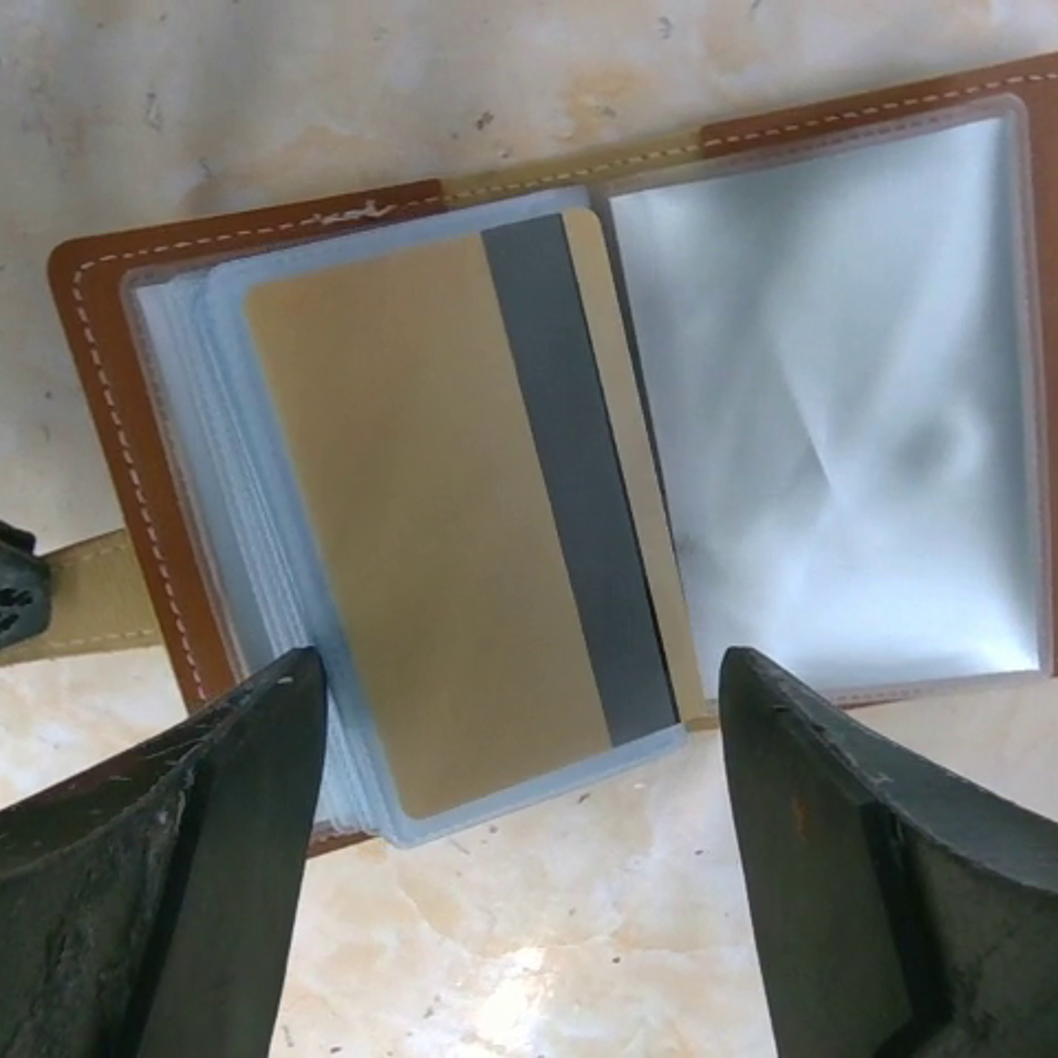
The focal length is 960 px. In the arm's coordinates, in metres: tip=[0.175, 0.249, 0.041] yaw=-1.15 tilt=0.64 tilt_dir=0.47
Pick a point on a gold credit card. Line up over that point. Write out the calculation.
Gold credit card: at (408, 552)
Spot straight below the gripper: (524, 663)
Offset right in the picture: about -0.018 m
Offset up in the picture: about 0.018 m
Picture right, in the arm's axes = (cos(yaw), sin(yaw)) = (cos(-1.15), sin(-1.15)) = (0.408, -0.913)
Picture up, in the arm's axes = (-sin(yaw), cos(yaw)) = (0.913, 0.408)
Move = offset right * picture right + offset up * picture up = -0.018 * (0.408, -0.913) + 0.018 * (0.913, 0.408) = (0.009, 0.024) m
Goal = tip + move = (0.175, 0.249) + (0.009, 0.024) = (0.184, 0.273) m
Length of the move = sqrt(0.009^2 + 0.024^2) = 0.026 m
Lined up to begin with (within 0.02 m)? 0.026 >= 0.02, so no
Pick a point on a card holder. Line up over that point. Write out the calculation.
Card holder: at (117, 419)
Spot straight below the gripper: (524, 663)
Offset right in the picture: about -0.057 m
Offset up in the picture: about 0.039 m
Picture right, in the arm's axes = (cos(yaw), sin(yaw)) = (cos(-1.15), sin(-1.15)) = (0.408, -0.913)
Picture up, in the arm's axes = (-sin(yaw), cos(yaw)) = (0.913, 0.408)
Move = offset right * picture right + offset up * picture up = -0.057 * (0.408, -0.913) + 0.039 * (0.913, 0.408) = (0.012, 0.068) m
Goal = tip + move = (0.175, 0.249) + (0.012, 0.068) = (0.187, 0.317) m
Length of the move = sqrt(0.012^2 + 0.068^2) = 0.069 m
Lined up to begin with (within 0.02 m)? 0.069 >= 0.02, so no
